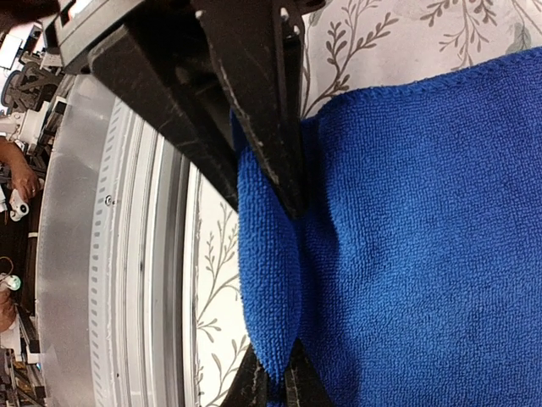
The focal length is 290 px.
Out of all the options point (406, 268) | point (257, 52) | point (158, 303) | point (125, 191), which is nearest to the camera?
point (257, 52)

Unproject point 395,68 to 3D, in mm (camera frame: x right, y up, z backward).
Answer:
(52, 56, -106)

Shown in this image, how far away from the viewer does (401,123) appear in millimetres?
91

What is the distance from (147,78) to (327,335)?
0.323 ft

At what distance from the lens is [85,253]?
0.861 ft

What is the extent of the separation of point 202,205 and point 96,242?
0.523ft

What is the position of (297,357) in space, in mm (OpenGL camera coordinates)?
(7, -46, -77)

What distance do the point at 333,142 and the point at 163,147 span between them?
14.1 centimetres

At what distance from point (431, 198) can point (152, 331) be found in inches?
7.20

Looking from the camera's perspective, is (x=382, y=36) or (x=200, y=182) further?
(x=200, y=182)

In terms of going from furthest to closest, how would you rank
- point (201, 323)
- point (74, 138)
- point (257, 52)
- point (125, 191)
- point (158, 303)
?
point (74, 138)
point (125, 191)
point (158, 303)
point (201, 323)
point (257, 52)

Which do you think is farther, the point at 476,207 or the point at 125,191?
the point at 125,191

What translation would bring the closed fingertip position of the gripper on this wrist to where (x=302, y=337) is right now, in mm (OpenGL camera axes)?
(10, 3, -2)

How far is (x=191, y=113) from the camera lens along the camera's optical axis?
7.5 centimetres

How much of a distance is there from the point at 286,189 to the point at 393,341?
6.1 cm

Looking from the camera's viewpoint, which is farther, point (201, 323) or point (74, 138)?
point (74, 138)

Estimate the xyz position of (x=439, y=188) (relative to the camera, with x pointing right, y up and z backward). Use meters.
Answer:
(0.053, 0.004, -0.081)

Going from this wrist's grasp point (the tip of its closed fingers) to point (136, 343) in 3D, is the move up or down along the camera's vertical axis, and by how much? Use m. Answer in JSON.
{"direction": "down", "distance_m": 0.053}

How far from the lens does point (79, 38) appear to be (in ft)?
0.208

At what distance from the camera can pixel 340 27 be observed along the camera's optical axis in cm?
12.6

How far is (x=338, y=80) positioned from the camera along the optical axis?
12.2cm

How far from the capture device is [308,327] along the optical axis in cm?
9.6

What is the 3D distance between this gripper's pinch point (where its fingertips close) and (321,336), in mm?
17

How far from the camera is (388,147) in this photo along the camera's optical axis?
0.092 meters

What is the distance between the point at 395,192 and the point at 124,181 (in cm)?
21.6

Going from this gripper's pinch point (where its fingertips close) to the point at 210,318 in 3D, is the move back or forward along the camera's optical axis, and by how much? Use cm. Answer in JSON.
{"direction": "forward", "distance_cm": 4.7}

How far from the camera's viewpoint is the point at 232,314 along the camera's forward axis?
5.22 inches
